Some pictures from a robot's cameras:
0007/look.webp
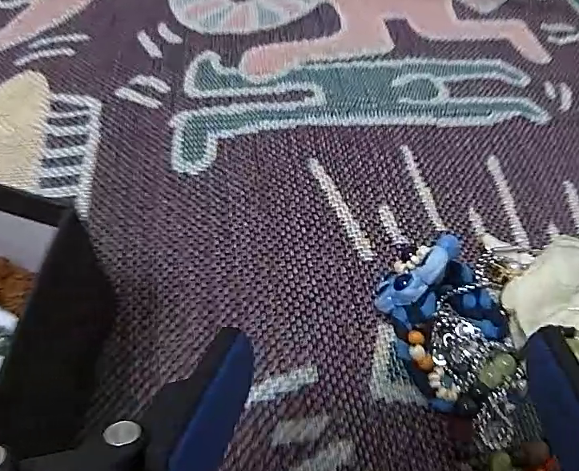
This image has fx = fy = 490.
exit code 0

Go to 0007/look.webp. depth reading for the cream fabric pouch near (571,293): 17.7 cm
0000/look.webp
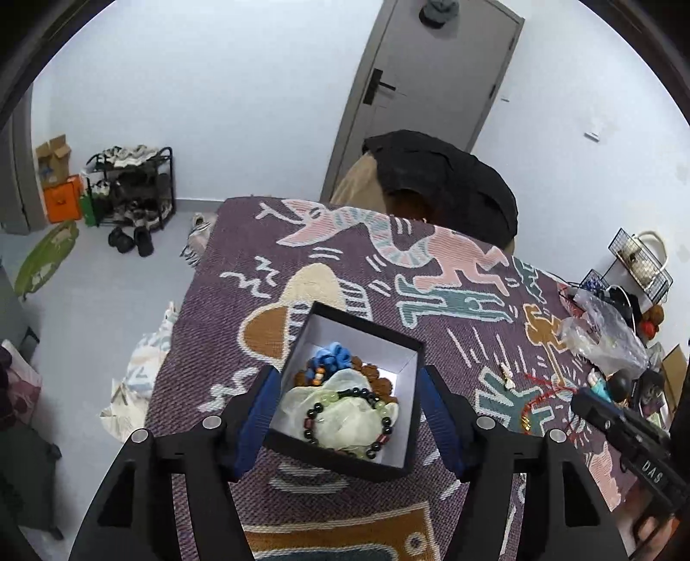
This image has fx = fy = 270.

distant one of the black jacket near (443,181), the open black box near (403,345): The black jacket
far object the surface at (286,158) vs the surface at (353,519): The surface at (286,158)
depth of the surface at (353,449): 17.3 cm
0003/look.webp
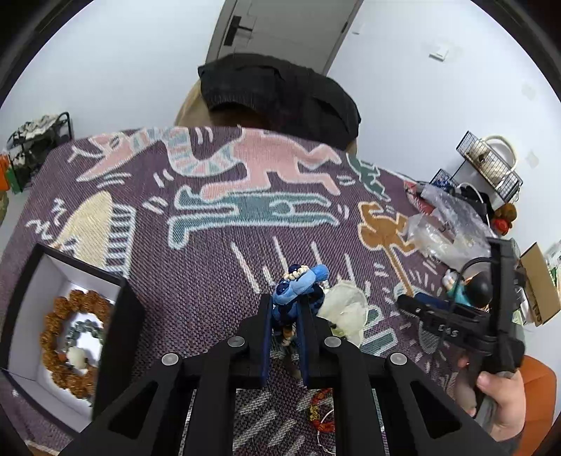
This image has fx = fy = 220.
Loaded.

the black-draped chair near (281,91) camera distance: 46.4 cm
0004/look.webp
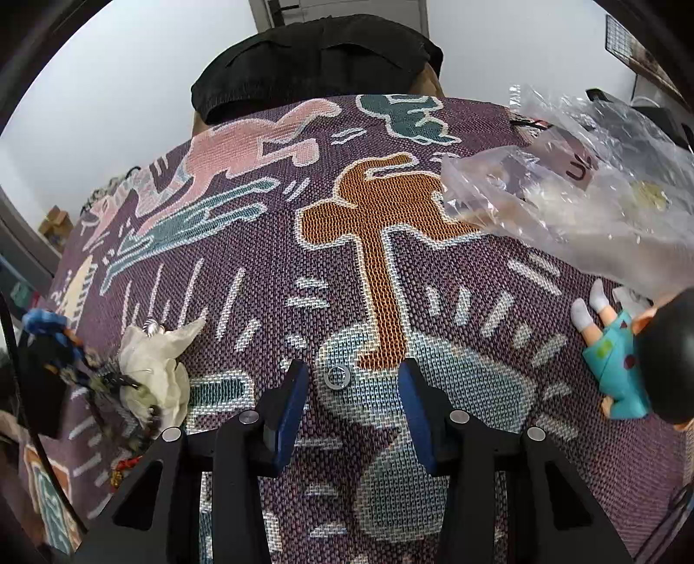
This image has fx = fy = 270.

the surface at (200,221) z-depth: 21.7 cm
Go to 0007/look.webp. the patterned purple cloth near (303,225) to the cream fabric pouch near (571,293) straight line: 11.8 cm
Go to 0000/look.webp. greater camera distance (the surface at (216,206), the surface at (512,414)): The surface at (216,206)
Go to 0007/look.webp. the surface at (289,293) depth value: 19.5 cm
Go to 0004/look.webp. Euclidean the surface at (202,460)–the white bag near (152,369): 10.3 cm
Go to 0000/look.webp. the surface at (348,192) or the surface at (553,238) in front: The surface at (348,192)
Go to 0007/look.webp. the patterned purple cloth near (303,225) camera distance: 21.5 cm
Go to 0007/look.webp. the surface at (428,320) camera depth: 16.7 cm
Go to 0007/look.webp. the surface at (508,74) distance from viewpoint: 29.8 cm
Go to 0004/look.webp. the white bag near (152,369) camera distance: 12.9 cm
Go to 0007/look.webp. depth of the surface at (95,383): 16.8 cm
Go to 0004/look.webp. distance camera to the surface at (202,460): 6.2 cm
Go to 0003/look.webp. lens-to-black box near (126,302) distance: 10.8 cm
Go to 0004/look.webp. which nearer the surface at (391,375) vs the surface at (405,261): The surface at (391,375)
